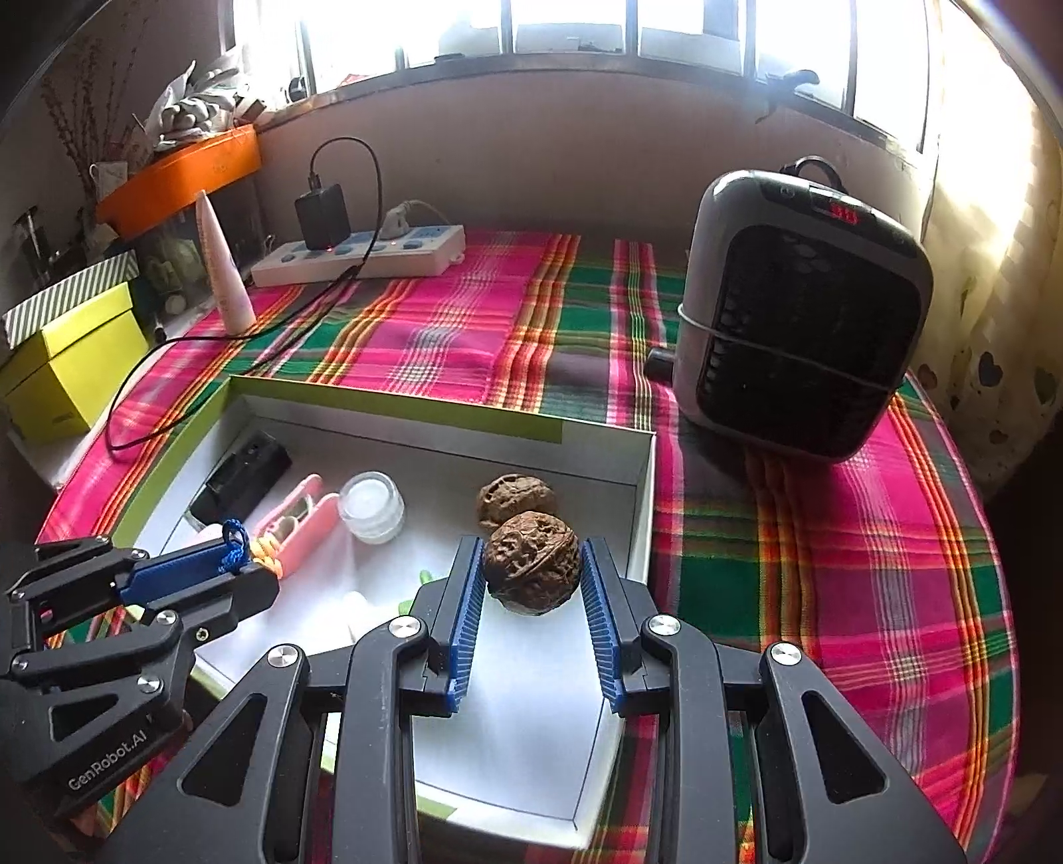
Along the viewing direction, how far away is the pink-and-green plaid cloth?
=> ~14.3 cm
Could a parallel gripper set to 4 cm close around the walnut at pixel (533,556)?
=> yes
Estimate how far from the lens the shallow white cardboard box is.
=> ~10.7 cm
